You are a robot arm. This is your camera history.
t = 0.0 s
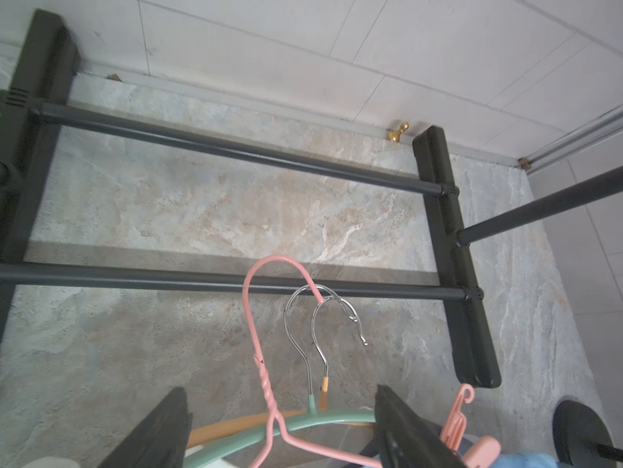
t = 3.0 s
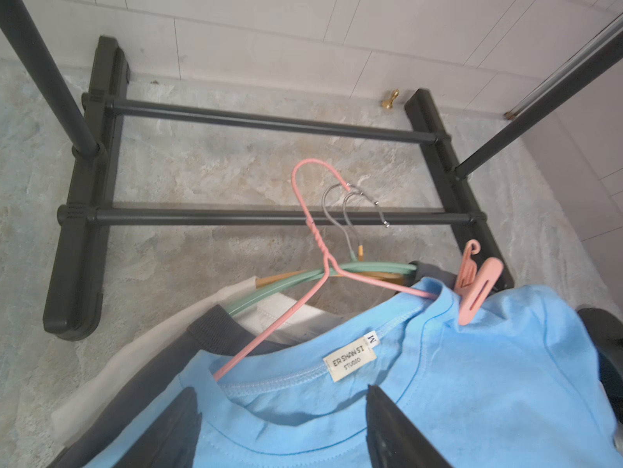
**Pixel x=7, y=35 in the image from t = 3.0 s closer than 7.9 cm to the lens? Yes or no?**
no

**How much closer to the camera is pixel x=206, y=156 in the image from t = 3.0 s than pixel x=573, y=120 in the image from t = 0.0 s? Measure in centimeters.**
17.5 cm

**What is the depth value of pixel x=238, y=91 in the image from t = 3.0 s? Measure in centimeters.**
43.6 cm

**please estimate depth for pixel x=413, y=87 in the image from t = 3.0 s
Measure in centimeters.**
56.8 cm

